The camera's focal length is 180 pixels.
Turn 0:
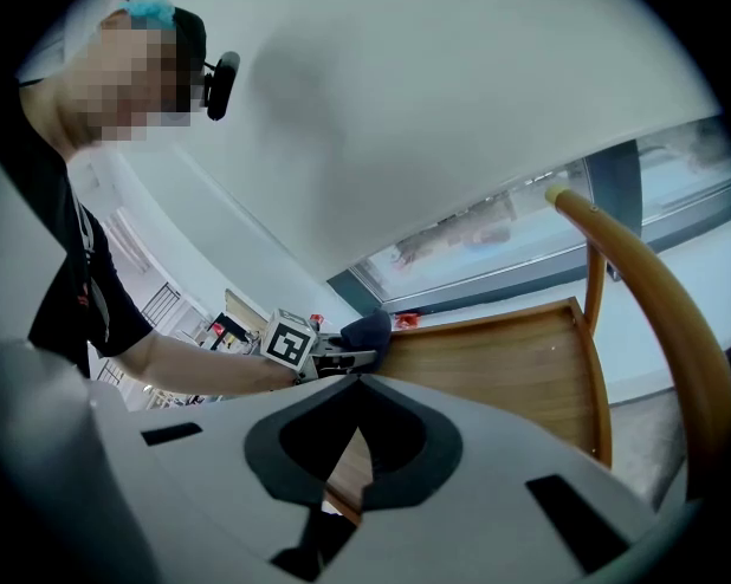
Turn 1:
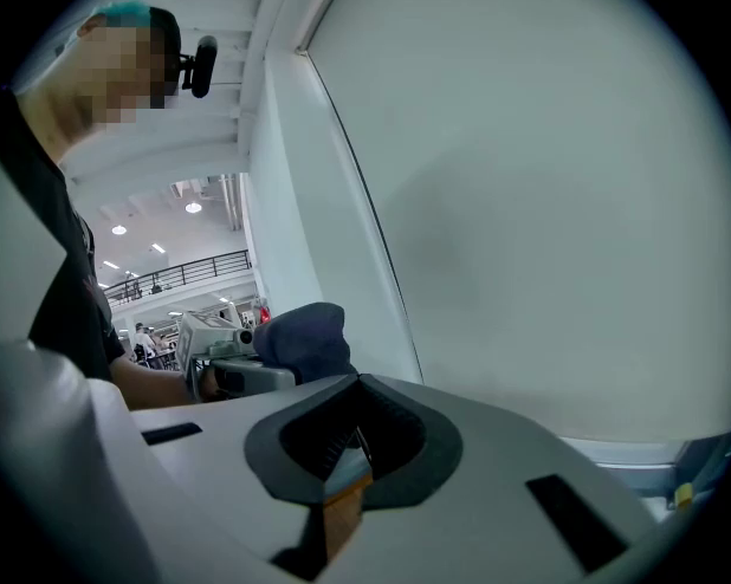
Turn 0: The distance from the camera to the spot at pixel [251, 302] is 546 millimetres.
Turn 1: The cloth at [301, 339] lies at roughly 156 millimetres from the camera.
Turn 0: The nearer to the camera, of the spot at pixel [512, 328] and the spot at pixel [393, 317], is the spot at pixel [512, 328].
